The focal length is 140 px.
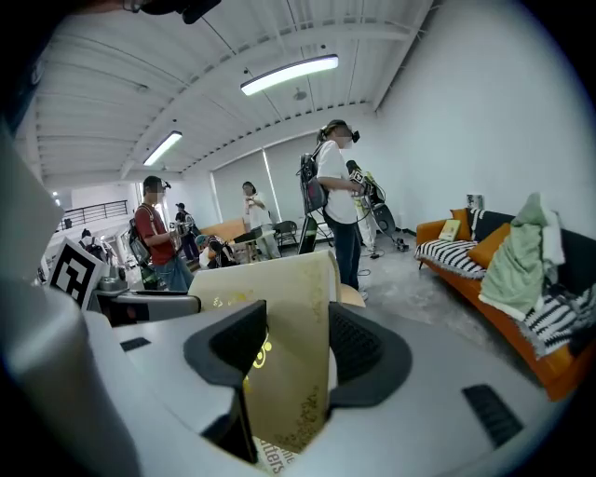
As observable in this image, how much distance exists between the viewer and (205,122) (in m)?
1.78

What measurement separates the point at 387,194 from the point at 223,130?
3.67 m

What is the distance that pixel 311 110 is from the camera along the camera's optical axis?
2309mm

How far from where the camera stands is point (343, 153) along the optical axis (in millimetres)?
2635

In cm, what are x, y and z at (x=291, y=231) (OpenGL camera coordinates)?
(-19.5, 14.6, -309.0)

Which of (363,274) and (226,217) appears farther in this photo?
(226,217)

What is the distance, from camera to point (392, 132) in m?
2.04

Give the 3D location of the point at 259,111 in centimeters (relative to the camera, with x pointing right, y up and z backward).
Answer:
(-74.0, 232.0, -200.7)

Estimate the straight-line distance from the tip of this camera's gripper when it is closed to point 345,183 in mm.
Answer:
910

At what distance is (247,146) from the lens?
2.89 m

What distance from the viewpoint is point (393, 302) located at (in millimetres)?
1040

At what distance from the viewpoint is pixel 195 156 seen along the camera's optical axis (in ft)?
9.17

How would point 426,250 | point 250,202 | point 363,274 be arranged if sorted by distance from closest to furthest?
point 426,250 → point 363,274 → point 250,202

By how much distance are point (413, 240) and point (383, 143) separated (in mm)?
2059

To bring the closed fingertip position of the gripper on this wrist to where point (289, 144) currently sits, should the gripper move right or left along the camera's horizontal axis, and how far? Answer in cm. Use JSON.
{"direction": "left", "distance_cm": 23.9}

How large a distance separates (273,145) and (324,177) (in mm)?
2863

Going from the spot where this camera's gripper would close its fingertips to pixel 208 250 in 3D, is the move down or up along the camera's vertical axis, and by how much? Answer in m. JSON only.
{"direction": "down", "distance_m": 0.225}

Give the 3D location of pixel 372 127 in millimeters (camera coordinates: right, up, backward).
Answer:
(1537, 2336, -2312)

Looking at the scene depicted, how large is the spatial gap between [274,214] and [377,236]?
240.0cm

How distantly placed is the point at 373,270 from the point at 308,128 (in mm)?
3026

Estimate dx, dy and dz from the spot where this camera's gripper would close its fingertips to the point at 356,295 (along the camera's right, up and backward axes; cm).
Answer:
(29.1, -23.8, -54.8)

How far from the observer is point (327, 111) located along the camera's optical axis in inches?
93.53

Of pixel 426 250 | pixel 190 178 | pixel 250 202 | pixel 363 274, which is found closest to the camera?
pixel 426 250

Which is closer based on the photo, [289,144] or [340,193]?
[340,193]

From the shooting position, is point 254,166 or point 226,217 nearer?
point 254,166

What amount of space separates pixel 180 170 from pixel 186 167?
0.30 meters

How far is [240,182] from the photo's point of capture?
3.31 meters
